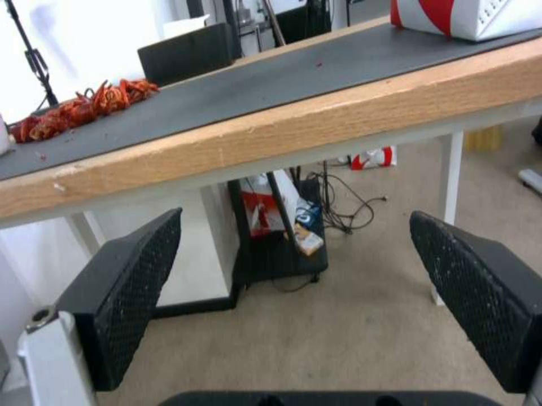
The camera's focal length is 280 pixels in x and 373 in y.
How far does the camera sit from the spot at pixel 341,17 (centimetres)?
238.7 centimeters
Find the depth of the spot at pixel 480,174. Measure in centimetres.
153.3 centimeters
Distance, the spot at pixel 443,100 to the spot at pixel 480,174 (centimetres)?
172.1 centimeters
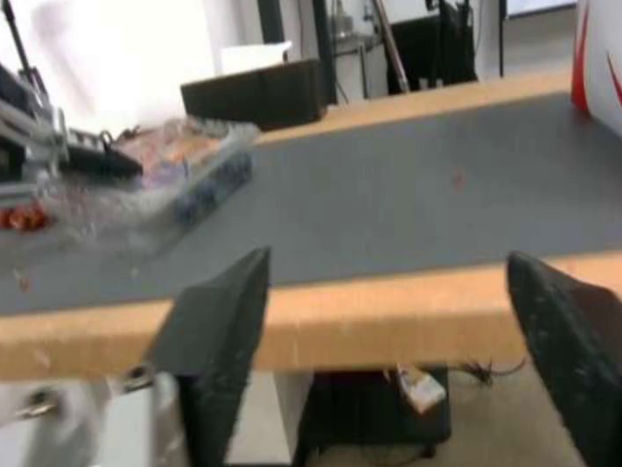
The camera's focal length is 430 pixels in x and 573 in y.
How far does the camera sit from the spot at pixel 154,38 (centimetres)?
88.7 centimeters
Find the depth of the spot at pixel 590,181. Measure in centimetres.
26.3 centimeters
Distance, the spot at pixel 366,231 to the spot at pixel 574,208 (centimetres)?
12.6 centimeters
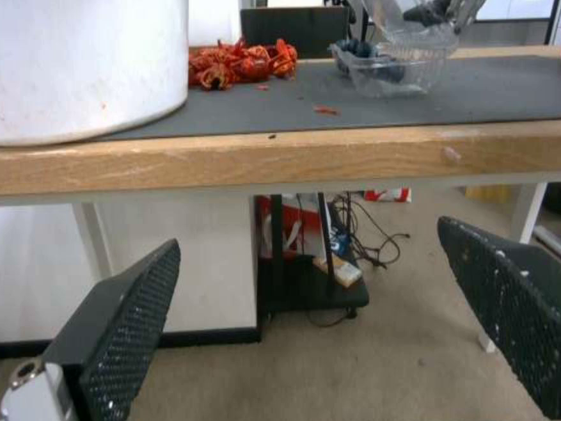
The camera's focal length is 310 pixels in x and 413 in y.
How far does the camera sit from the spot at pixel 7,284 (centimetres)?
107.2 centimeters
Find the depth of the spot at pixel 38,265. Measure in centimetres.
104.6 centimeters
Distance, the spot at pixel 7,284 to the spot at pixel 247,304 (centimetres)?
84.0 centimeters
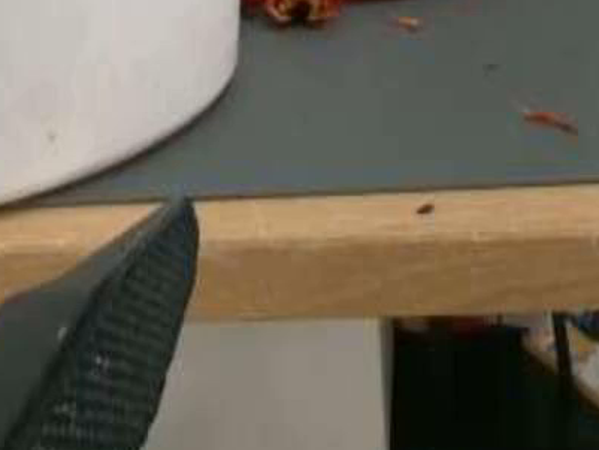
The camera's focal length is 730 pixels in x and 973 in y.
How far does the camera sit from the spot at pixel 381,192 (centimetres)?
24.2 centimeters
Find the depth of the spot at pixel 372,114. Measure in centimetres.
29.1 centimeters
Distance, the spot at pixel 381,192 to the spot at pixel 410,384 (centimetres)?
106.0 centimeters
